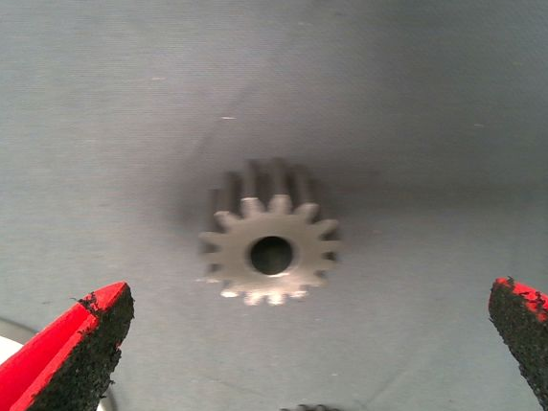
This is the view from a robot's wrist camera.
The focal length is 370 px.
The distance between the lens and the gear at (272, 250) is 11.7 centimetres.
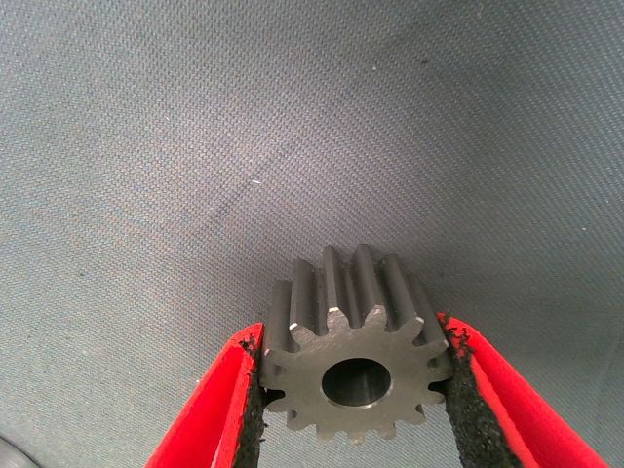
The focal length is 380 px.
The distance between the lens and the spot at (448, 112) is 8.2 centimetres.
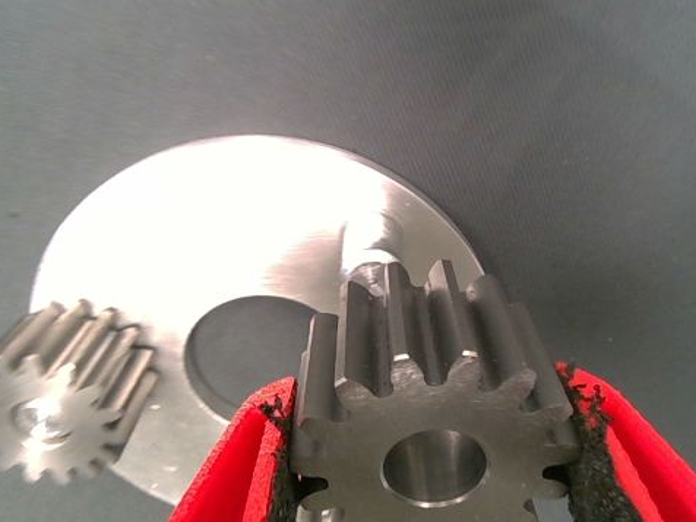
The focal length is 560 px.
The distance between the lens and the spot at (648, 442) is 7.0 centimetres.
